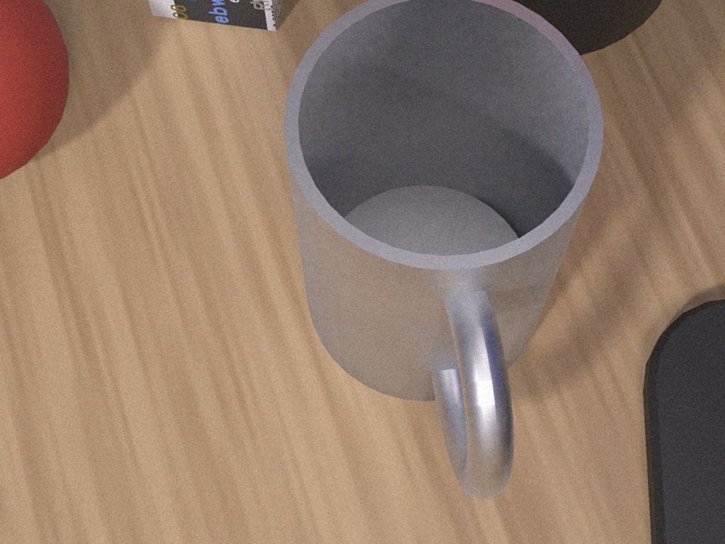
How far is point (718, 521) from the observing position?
0.309 m

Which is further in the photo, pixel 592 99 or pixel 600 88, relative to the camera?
pixel 600 88

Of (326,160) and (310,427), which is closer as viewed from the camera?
(326,160)

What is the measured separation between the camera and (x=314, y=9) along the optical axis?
376 millimetres

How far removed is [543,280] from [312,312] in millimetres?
75

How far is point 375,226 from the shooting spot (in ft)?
1.132

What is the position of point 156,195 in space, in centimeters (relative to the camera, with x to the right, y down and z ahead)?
(-6.0, -2.2, 35.4)

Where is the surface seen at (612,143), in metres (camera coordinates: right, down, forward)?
(0.074, -0.038, 0.359)

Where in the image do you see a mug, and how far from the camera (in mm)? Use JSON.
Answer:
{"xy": [440, 178], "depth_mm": 344}

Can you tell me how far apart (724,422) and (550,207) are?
0.245 feet

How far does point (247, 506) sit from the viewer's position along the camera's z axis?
321 millimetres

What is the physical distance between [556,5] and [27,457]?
191mm

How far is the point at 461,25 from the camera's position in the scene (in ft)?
0.888

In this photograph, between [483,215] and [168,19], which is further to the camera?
[168,19]

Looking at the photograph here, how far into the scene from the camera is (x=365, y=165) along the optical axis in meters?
0.327

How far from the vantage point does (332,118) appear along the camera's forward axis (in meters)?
0.287

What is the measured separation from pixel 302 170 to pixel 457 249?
0.342 ft

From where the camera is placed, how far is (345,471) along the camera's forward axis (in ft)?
1.064
